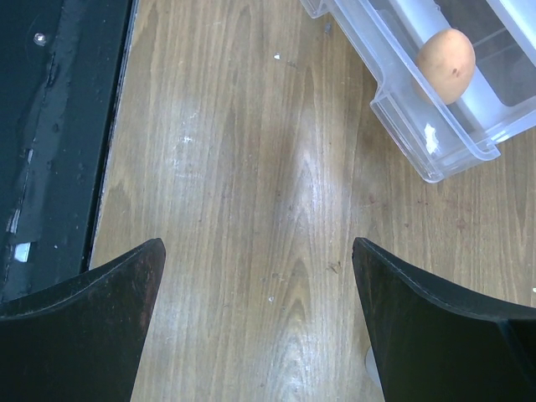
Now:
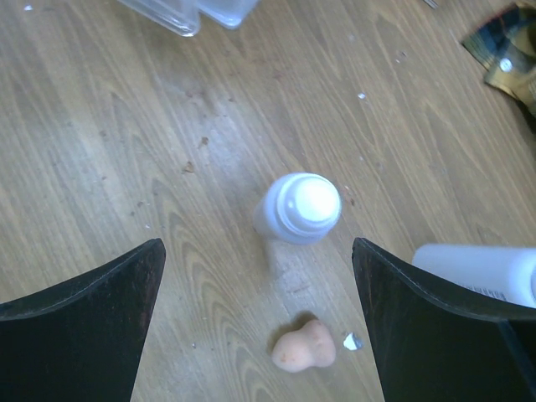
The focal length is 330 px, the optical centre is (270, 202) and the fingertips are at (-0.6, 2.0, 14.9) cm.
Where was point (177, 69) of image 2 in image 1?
[373, 171]
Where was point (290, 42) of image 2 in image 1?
[489, 200]
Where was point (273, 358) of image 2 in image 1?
out of view
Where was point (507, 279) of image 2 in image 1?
out of view
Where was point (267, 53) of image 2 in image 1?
[462, 199]
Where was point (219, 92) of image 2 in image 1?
[400, 212]
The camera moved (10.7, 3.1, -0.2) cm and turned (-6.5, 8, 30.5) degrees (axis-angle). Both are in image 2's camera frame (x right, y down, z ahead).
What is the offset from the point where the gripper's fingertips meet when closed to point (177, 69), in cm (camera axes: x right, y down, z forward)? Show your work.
Same point in image 1: (373, 171)
Lens distortion: small
Corrected for the turn = (373, 171) rotated by (6.5, -8, -30.5) degrees = (289, 99)
Disparity in x = 289 - 177 = 112 px
Pixels from centre = 289 - 270 = 19 px
Depth = (focal length · move right - pixels from centre · move ahead) / disparity = (330 · 10.7 - 19 · (-0.2)) / 112 = (3531 - (-3.8)) / 112 = 3534.8 / 112 = 31.6 cm
Right of the camera = (x - centre x) · depth / focal length = (177 - 270) · 31.6 / 330 = -8.9 cm
Down from the camera = (y - centre y) · depth / focal length = (69 - 202) · 31.6 / 330 = -12.7 cm
Offset = (right, down, depth) - fingertips = (-8.9, -12.7, 31.6) - (-0.6, 2.0, 14.9) = (-8.3, -14.7, 16.7) cm
Between the fingers? no
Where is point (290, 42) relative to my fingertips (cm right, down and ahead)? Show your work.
Same point in image 1: (489, 200)
Lens distortion: small
Corrected for the turn = (489, 200) rotated by (6.5, -8, -30.5) degrees = (396, 71)
Disparity in x = 396 - 290 = 106 px
Pixels from centre = 396 - 270 = 126 px
Depth = (focal length · move right - pixels from centre · move ahead) / disparity = (330 · 10.7 - 126 · (-0.2)) / 106 = (3531 - (-25.2)) / 106 = 3556.2 / 106 = 33.5 cm
Right of the camera ≈ 2.0 cm
Down from the camera ≈ -16.5 cm
Offset = (right, down, depth) - fingertips = (2.0, -16.5, 33.5) - (-0.6, 2.0, 14.9) = (2.6, -18.5, 18.6) cm
Between the fingers? no
